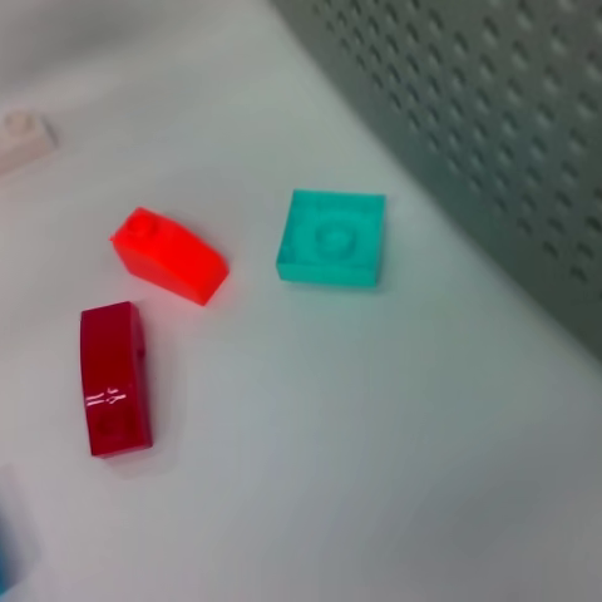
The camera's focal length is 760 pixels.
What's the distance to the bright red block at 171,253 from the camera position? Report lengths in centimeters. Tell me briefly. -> Somewhere near 23.9 centimeters.
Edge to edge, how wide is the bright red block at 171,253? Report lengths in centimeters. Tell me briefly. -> 2.1 centimeters or so.
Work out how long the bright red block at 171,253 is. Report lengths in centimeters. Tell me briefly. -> Around 3.5 centimeters, longest side.
